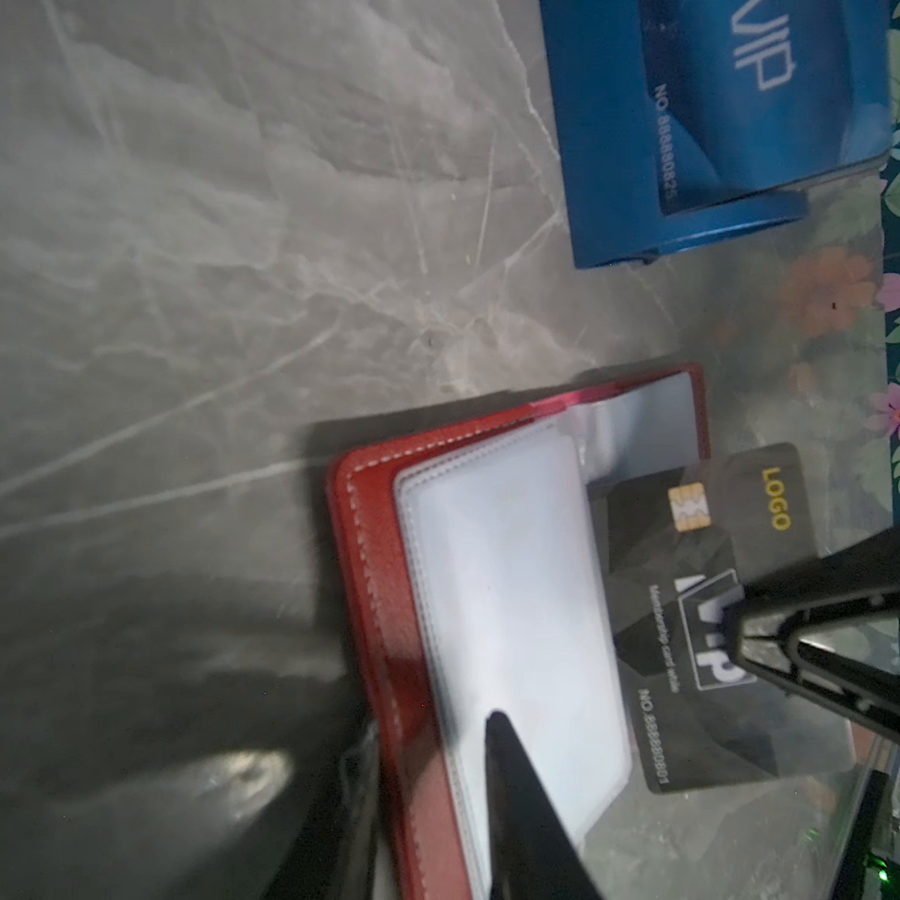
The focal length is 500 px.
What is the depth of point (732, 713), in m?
0.13
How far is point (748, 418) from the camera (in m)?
0.24
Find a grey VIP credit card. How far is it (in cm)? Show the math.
Position in the image: (705, 526)
Endpoints: (691, 467), (749, 781)
Size in pixels = sqrt((749 - 691)^2 + (781 - 467)^2) = 319 px
Physical size: about 8.1 cm
Depth = focal length * physical size / size in pixels = 500 * 8.1 / 319 = 12.7 cm
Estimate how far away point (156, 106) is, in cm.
7.5
